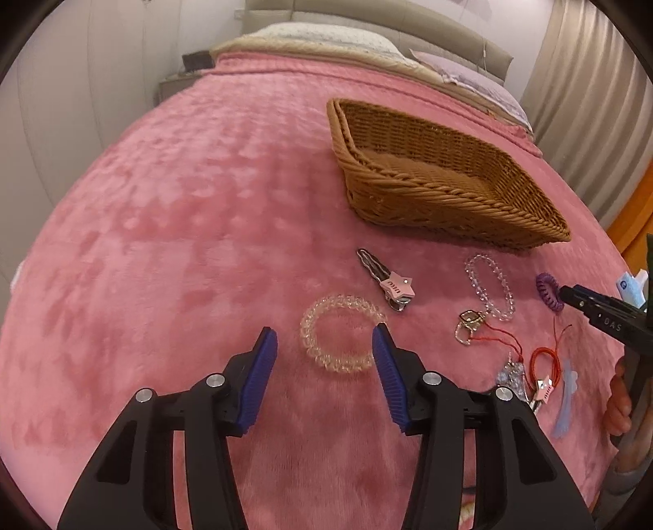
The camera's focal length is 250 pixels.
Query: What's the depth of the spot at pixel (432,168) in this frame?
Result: 0.28 meters
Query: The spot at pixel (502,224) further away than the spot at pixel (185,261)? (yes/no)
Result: yes
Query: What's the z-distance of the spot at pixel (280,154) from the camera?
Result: 0.25 meters
